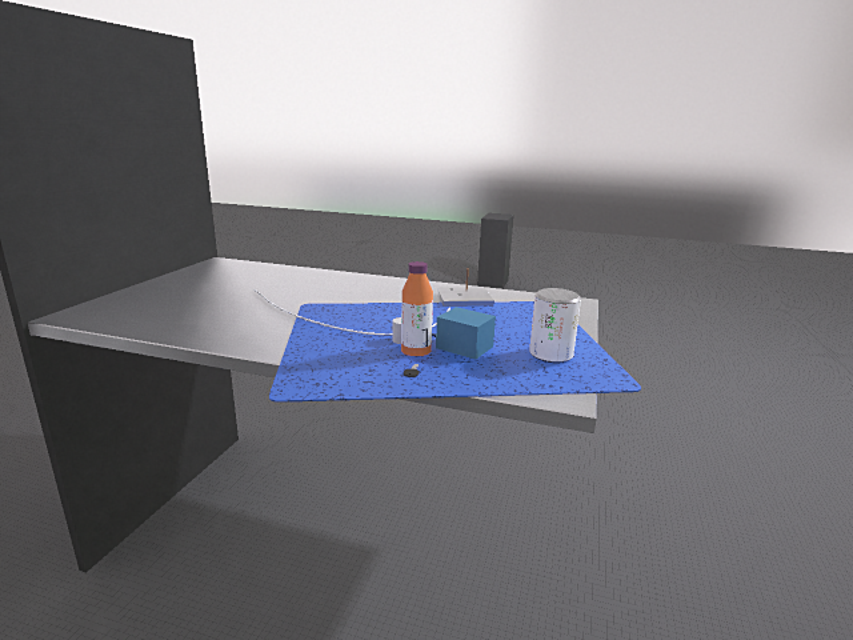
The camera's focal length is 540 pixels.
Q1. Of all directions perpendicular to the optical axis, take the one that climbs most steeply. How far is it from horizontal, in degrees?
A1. 69

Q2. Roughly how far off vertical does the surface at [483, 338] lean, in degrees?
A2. 0

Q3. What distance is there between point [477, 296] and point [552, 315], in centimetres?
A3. 33.1

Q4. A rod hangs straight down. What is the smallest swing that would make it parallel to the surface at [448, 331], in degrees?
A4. 0

